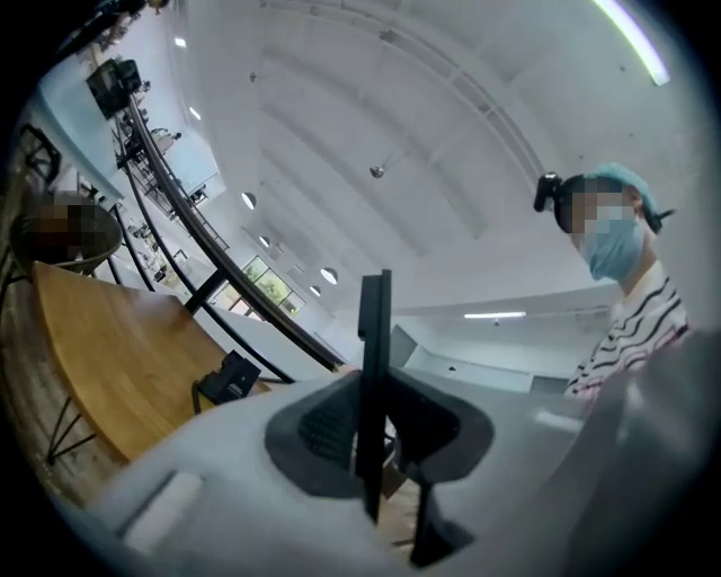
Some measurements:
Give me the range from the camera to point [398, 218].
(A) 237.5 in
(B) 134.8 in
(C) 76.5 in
B
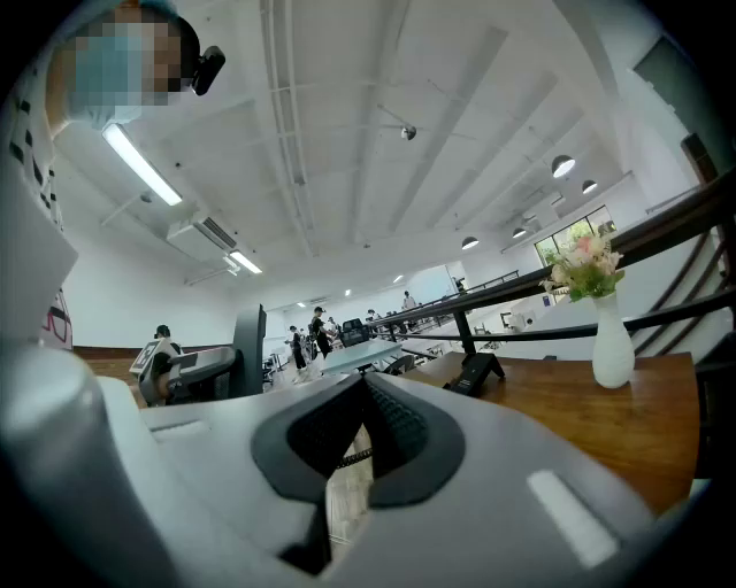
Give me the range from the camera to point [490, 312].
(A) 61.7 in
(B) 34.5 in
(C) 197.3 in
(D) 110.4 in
C
